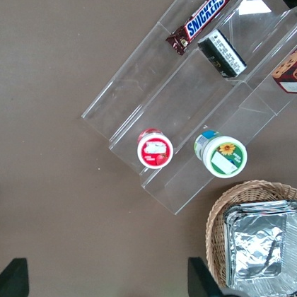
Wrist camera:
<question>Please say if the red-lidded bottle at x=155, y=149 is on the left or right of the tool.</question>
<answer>right</answer>
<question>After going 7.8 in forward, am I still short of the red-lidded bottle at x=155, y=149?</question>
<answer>yep</answer>
